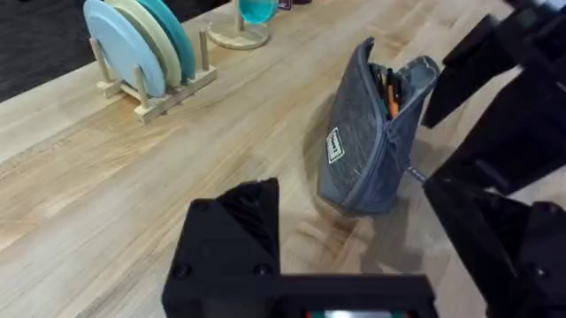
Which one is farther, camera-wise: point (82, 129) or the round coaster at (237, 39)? round coaster at (237, 39)
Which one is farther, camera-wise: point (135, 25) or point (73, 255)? point (135, 25)
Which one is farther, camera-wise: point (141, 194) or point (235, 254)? point (141, 194)
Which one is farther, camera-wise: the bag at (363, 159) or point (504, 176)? bag at (363, 159)
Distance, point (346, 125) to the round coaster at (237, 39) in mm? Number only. 275
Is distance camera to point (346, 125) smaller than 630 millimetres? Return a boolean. true
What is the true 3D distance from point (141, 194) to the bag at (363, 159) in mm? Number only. 216
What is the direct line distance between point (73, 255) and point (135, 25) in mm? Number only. 223
